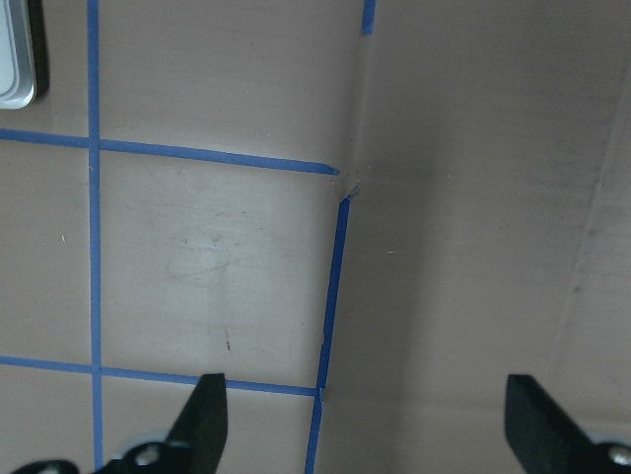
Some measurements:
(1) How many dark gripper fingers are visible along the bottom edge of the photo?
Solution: Two gripper fingers
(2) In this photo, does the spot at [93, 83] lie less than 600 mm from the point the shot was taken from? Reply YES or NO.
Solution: YES
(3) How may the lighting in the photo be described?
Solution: The lighting is dim and somewhat uneven, with soft shadows on the surface.
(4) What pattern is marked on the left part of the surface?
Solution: Strips of blue tape form a grid of roughly rectangular cells.
